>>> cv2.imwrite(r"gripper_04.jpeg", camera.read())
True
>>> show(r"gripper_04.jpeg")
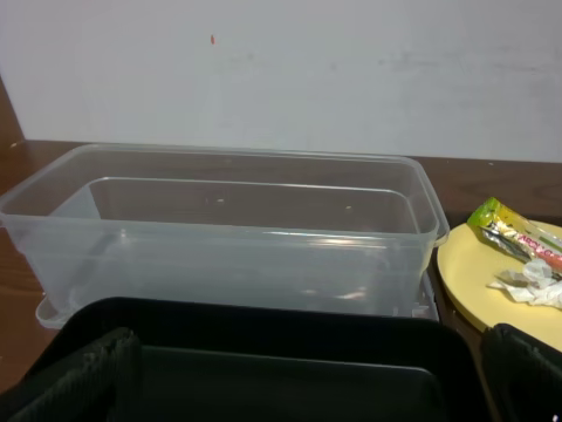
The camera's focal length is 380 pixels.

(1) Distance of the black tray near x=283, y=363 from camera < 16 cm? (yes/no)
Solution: no
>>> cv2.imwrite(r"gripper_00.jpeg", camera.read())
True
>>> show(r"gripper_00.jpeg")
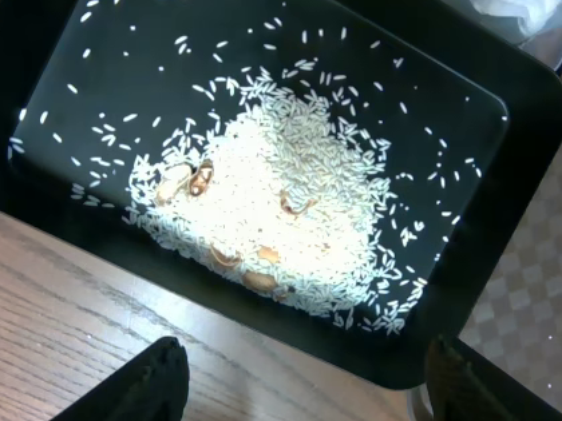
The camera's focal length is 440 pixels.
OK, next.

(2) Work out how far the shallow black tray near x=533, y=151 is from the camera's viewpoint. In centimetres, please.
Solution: 23.1
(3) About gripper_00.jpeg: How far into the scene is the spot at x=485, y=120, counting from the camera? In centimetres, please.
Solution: 25.2
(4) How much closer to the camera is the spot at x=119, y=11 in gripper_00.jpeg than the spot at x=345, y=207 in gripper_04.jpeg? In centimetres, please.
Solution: 14.0
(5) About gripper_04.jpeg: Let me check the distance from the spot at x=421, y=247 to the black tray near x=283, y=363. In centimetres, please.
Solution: 13.0
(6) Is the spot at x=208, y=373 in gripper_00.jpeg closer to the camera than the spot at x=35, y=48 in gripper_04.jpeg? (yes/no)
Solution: yes
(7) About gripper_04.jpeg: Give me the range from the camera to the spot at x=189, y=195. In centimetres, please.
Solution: 39.0
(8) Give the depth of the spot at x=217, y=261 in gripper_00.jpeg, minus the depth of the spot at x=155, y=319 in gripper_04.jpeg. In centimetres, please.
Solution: -3.8
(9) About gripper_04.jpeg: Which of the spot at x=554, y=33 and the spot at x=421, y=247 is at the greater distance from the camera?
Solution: spot at x=554, y=33
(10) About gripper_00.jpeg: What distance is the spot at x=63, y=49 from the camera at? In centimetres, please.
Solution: 23.7
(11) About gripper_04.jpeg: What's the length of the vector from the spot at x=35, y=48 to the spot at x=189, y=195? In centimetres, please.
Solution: 40.0
